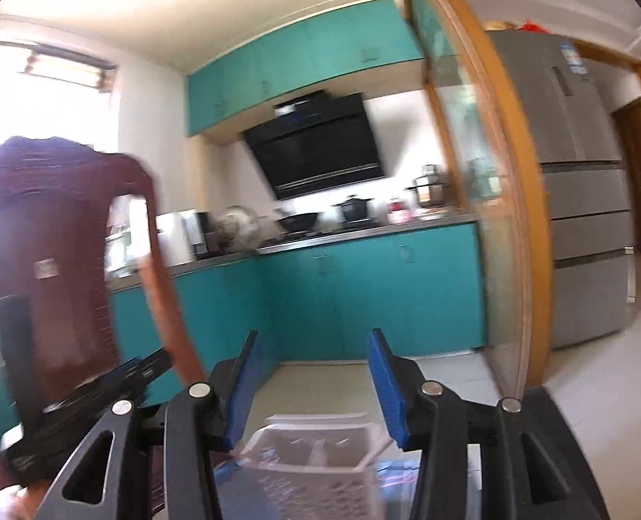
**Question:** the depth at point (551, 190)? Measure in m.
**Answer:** It's roughly 0.961 metres from the lens.

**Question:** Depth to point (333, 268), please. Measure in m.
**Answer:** 1.558 metres or so.

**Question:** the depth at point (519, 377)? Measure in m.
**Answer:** Estimated at 0.731 metres.

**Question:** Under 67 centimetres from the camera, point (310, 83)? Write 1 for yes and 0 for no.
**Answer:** 0

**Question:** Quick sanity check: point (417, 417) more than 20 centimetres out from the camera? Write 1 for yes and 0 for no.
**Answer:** 0

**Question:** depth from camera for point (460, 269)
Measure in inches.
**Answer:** I'd say 52.3 inches.

